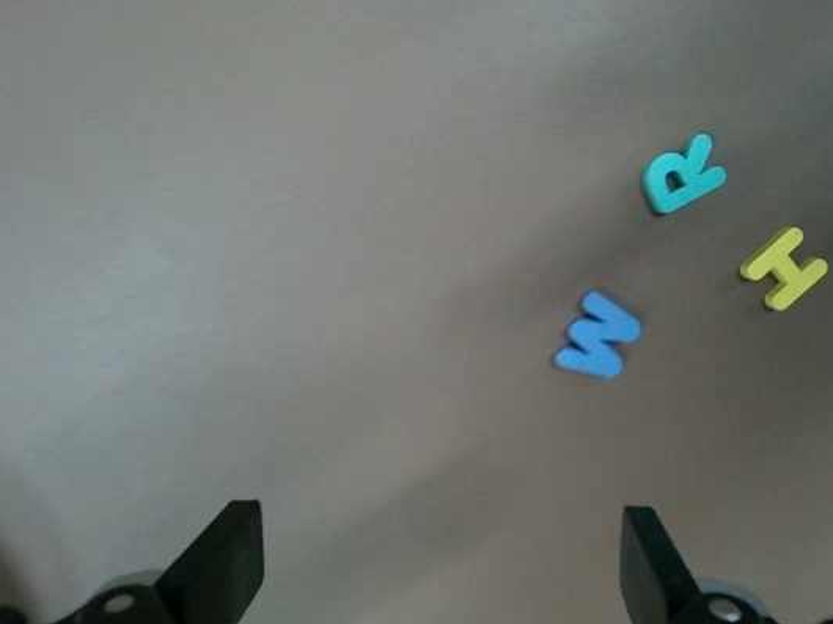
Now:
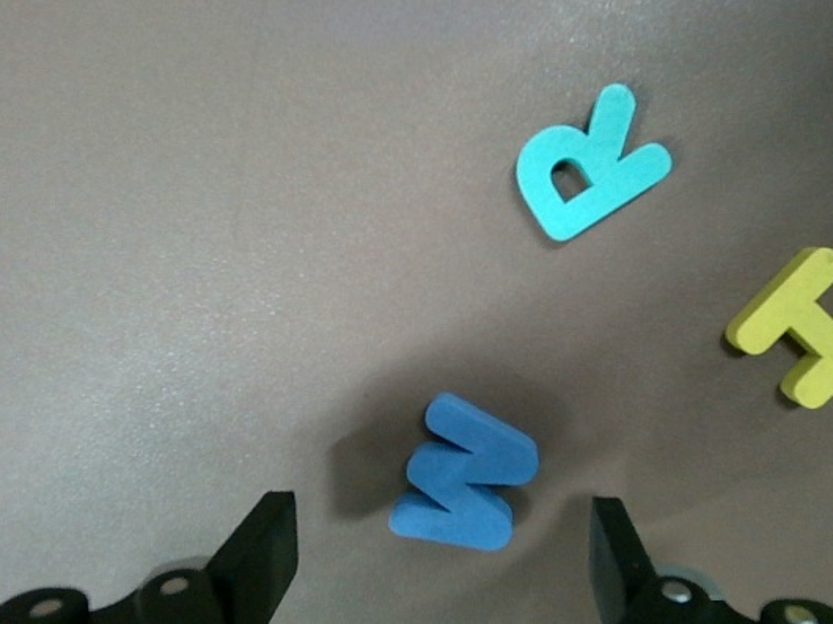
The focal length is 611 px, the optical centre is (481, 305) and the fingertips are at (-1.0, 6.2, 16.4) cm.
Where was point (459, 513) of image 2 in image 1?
[595, 356]
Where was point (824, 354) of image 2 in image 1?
[788, 282]
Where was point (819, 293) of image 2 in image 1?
[790, 250]
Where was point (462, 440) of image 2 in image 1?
[601, 316]
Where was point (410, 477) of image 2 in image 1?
[570, 335]
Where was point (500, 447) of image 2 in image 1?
[621, 321]
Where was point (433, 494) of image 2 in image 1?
[581, 345]
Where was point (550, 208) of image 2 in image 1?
[663, 195]
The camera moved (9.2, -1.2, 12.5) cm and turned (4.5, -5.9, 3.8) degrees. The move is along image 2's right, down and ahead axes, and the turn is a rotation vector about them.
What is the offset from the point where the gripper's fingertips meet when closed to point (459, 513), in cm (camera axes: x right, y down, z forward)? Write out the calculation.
Match in image 1: (595, 356)
Lens distortion: small
Without the rotation = (595, 356) rotated by (-4.5, 5.9, -3.8) degrees = (668, 397)
Parallax in x = 668 - 459 = 209 px
Pixels from centre = 668 - 481 = 187 px
Depth = (focal length · move right - pixels from centre · move ahead) / parallax = (611 · 9.2 - 187 · 12.5) / 209 = (5621.2 - 2337.5) / 209 = 3283.7 / 209 = 15.7 cm
Right of the camera = (x - centre x) · depth / focal length = (459 - 481) · 15.7 / 611 = -0.6 cm
Down from the camera = (y - centre y) · depth / focal length = (513 - 305) · 15.7 / 611 = 5.3 cm
Offset = (right, down, depth) - fingertips = (-0.6, 5.3, 15.7) - (-1.0, 6.2, 16.4) = (0.4, -0.9, -0.7) cm
Between the fingers? yes
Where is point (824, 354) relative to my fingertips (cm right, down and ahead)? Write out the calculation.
Match in image 1: (788, 282)
Lens distortion: small
Without the rotation = (788, 282) rotated by (-4.5, 5.9, -3.8) degrees = (870, 306)
Parallax in y = 306 - 354 = -48 px
Pixels from centre = 306 - 305 = 1 px
Depth = (focal length · move down - pixels from centre · move ahead) / parallax = (611 · (-1.2) - 1 · 12.5) / (-48) = (-733.2 - 12.5) / (-48) = -745.7 / (-48) = 15.5 cm
Right of the camera = (x - centre x) · depth / focal length = (824 - 481) · 15.5 / 611 = 8.7 cm
Down from the camera = (y - centre y) · depth / focal length = (354 - 305) · 15.5 / 611 = 1.2 cm
Offset = (right, down, depth) - fingertips = (8.7, 1.2, 15.5) - (-1.0, 6.2, 16.4) = (9.7, -5.0, -0.9) cm
Between the fingers? no
